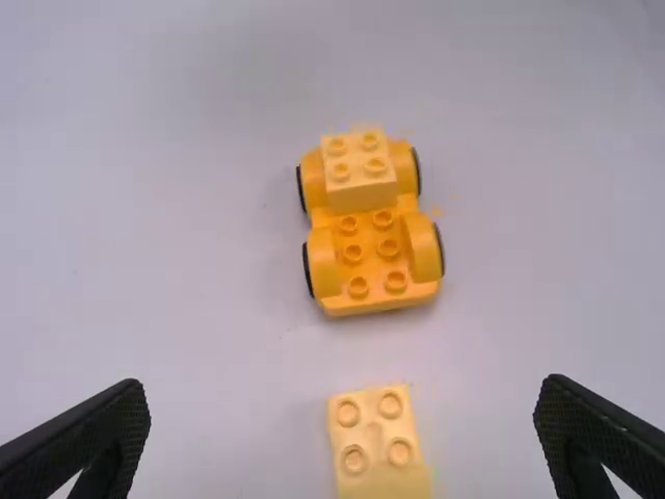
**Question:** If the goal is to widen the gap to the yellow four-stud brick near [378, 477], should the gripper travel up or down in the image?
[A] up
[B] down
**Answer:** A

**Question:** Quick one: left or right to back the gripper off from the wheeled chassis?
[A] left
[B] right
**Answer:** A

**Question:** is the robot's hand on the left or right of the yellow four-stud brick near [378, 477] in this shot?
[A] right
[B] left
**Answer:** B

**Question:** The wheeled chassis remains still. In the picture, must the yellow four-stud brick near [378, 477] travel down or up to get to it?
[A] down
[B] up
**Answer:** B

